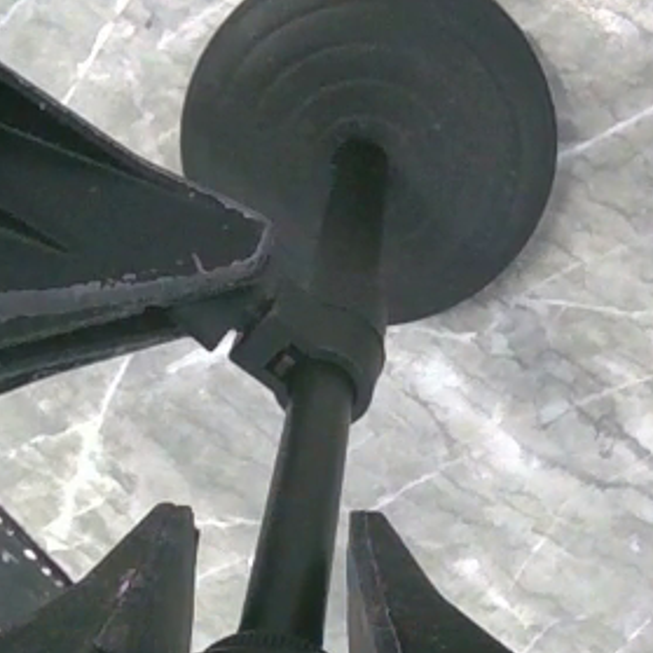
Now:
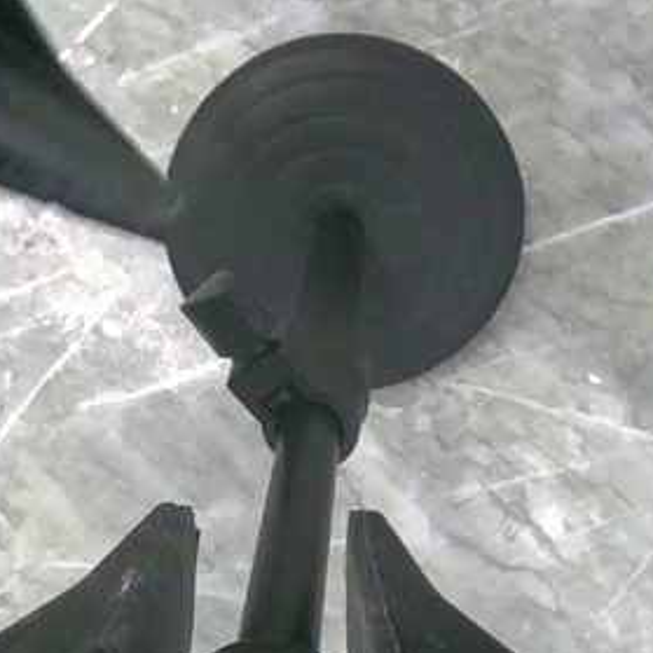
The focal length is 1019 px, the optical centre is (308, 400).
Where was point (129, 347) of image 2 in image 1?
hidden
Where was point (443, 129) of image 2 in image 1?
[462, 35]
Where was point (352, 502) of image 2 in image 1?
[438, 434]
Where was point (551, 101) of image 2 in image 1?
out of view
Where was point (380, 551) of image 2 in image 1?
on the gripper
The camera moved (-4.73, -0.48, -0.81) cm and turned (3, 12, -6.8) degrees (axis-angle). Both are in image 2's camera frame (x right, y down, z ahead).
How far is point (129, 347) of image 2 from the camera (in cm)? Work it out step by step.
In image 1: hidden, so can't triangulate
Estimated depth ≈ 37.4 cm
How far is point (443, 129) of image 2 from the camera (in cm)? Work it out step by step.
In image 1: (462, 35)
Lens distortion: small
Corrected for the turn = (462, 35) rotated by (-3, -12, 6.8) degrees = (285, 106)
Disparity in x = 285 − 443 = -158 px
Pixels from centre = 285 − 308 = -23 px
Depth = (focal length × move right − pixels from centre × move ahead) ÷ disparity = (1019 × (-4.73) − (-23) × (-0.81)) ÷ (-158) = (-4819.87 − 18.63) ÷ (-158) = -4838.5 ÷ (-158) = 30.6 cm
